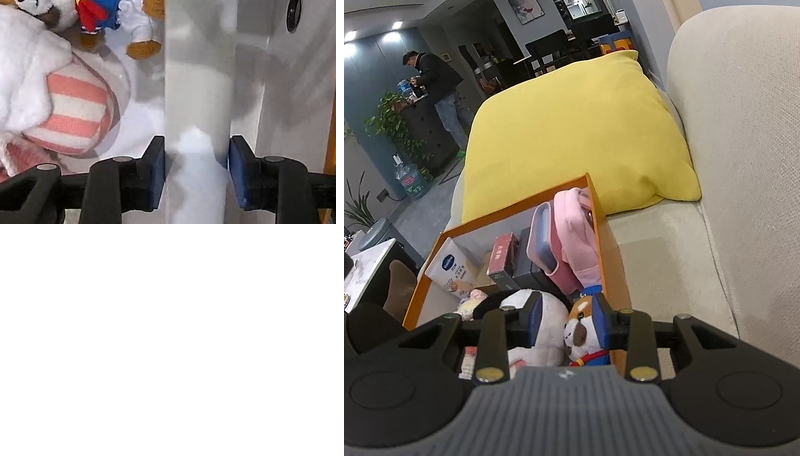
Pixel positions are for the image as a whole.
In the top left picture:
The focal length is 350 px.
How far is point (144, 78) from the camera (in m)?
0.232
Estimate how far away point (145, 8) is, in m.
0.199
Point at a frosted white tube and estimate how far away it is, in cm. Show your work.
Pixel: (199, 78)
Edge pixels: (164, 112), (231, 114)
Apparent size = sqrt((231 - 164)^2 + (114 - 112)^2) = 67 px
True size: about 2.5 cm
Depth = focal length * true size / apparent size = 350 * 2.5 / 67 = 13.1 cm
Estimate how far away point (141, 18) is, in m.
0.205
